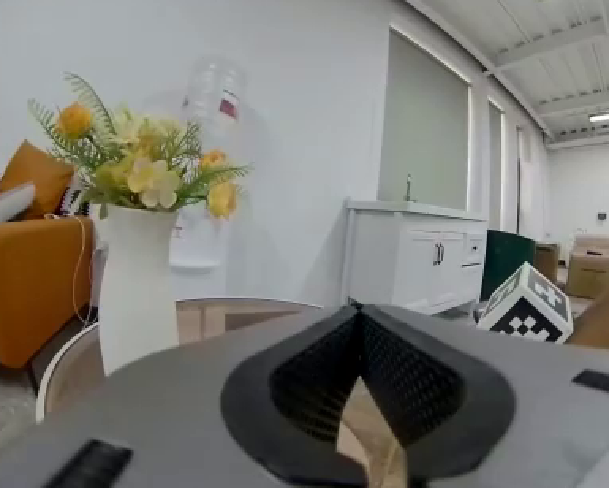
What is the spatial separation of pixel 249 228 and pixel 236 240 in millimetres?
91

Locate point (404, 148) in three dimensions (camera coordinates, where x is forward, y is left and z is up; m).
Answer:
(1.776, -0.838, 0.799)

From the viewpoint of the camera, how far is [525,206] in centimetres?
291.7

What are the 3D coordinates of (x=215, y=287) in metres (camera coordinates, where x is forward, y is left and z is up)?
(1.025, 0.369, -0.188)

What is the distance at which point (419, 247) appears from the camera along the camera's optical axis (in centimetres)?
121.4

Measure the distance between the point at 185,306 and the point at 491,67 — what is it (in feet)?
11.89

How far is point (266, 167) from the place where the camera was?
132.8 centimetres

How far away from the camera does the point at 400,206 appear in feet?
3.65

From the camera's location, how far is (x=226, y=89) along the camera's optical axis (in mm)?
921

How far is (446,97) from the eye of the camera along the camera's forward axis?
76.69 inches

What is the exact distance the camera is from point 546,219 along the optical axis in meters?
3.31

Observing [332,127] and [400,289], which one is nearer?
[400,289]

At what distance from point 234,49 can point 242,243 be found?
44.58 inches

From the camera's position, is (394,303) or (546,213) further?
(546,213)

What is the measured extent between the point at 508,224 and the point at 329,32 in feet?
11.78

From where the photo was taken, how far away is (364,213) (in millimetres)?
1406

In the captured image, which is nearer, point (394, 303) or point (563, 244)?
point (394, 303)

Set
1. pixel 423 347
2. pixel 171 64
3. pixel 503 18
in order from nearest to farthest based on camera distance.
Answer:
pixel 423 347 → pixel 171 64 → pixel 503 18

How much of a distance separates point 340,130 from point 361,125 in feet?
0.61

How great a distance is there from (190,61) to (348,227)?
1.38 m

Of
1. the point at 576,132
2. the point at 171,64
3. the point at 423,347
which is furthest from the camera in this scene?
the point at 576,132

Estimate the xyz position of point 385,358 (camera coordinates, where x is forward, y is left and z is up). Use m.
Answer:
(0.088, -0.029, -0.046)

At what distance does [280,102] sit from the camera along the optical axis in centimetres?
128.1
